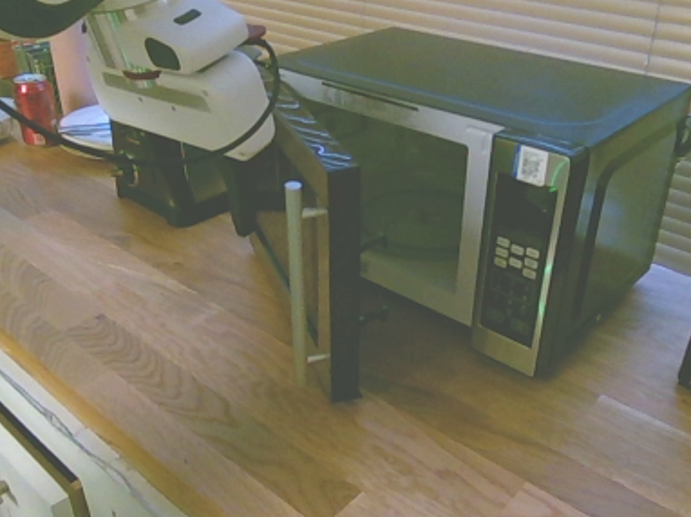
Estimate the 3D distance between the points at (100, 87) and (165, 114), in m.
0.090
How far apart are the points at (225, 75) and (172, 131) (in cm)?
10.2
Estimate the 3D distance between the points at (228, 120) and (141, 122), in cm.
13.4
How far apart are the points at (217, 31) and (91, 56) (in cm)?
16.3
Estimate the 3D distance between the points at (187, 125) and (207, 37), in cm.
9.3
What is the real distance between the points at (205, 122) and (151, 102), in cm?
6.8
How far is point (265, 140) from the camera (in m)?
0.561
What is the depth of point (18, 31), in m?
0.448
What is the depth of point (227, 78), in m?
0.525
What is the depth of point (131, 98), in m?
0.618
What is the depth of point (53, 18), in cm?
45.0
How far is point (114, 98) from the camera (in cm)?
63.6
